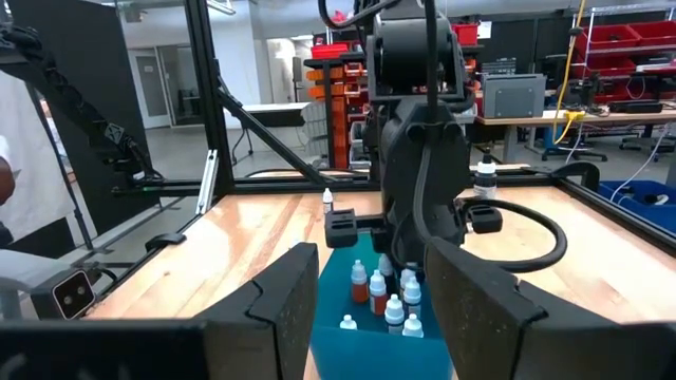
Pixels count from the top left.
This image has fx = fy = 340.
### distance left right from fingers to the white cap at (412, 325)?
5.5 cm right

### If the gripper moves 41 cm in the direction it points, is it still short of the bottle at (360, 286), or not?
No

### how far forward must the claw go to be level with the white cap at (412, 325)
16.2 cm

### Compute the up-down displacement of the bottle at (360, 286) from the gripper's pointing axis in the gripper frame.
18.3 cm down

